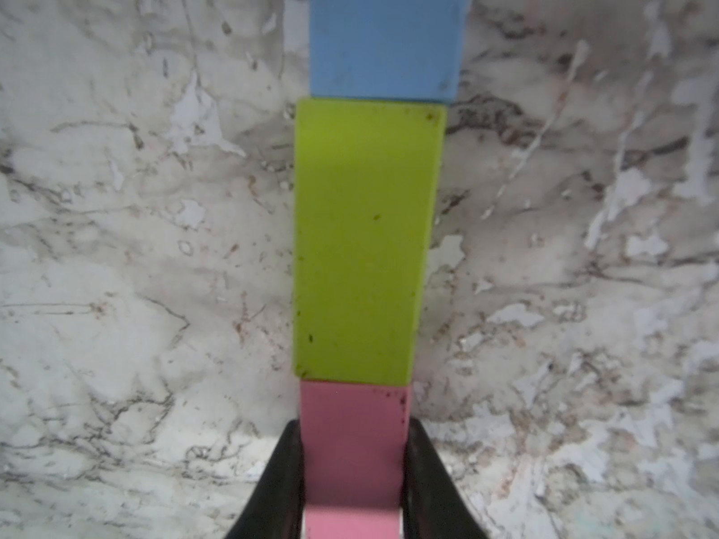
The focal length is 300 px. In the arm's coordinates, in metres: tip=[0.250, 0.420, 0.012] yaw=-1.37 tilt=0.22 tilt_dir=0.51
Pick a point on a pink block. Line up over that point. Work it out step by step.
Pink block: pixel (354, 421)
Going straight down, the gripper lands at: (347, 439)
Offset right in the picture ≈ 0.003 m
Offset up in the picture ≈ 0.018 m
Picture right, in the arm's axes = (cos(yaw), sin(yaw)) = (cos(-1.37), sin(-1.37)) = (0.199, -0.980)
Picture up, in the arm's axes = (-sin(yaw), cos(yaw)) = (0.980, 0.199)
Move = offset right · picture right + offset up · picture up = 0.003 · (0.199, -0.980) + 0.018 · (0.980, 0.199) = (0.018, 0.001) m
Goal = tip + move = (0.250, 0.420) + (0.018, 0.001) = (0.268, 0.421) m
Length of the move = √(0.018² + 0.001²) = 0.018 m
Lined up before the move (within 0.02 m)? 0.018 < 0.02, so yes
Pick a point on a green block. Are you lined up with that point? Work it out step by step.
Green block: pixel (369, 147)
Going straight down, the gripper lands at: (347, 439)
Offset right in the picture ≈ 0.005 m
Offset up in the picture ≈ 0.080 m
Picture right, in the arm's axes = (cos(yaw), sin(yaw)) = (cos(-1.37), sin(-1.37)) = (0.199, -0.980)
Picture up, in the arm's axes = (-sin(yaw), cos(yaw)) = (0.980, 0.199)
Move = offset right · picture right + offset up · picture up = 0.005 · (0.199, -0.980) + 0.080 · (0.980, 0.199) = (0.079, 0.011) m
Goal = tip + move = (0.250, 0.420) + (0.079, 0.011) = (0.329, 0.431) m
Length of the move = √(0.079² + 0.011²) = 0.080 m
Lined up (within 0.02 m)? 0.080 ≥ 0.02, so no
